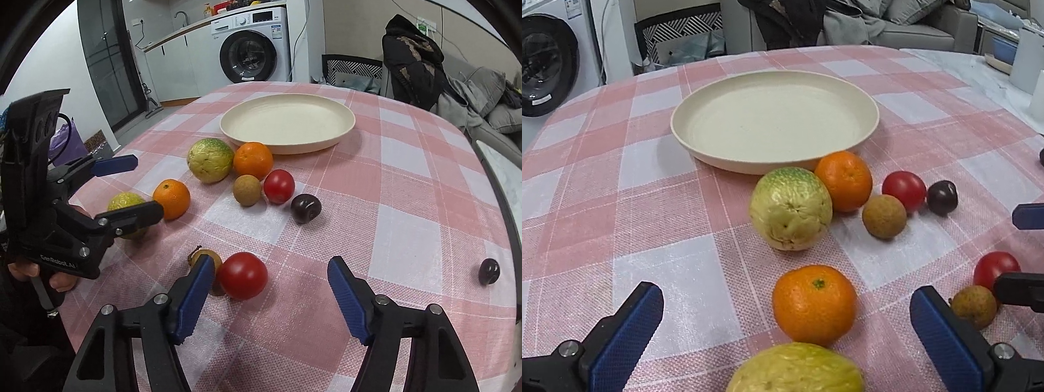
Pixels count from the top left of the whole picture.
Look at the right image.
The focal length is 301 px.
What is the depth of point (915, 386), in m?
0.133
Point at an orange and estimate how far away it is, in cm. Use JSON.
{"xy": [814, 304], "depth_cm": 14.1}
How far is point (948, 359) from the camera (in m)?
0.075
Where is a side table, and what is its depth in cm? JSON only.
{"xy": [989, 88], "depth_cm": 78.3}
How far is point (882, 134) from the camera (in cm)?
32.7
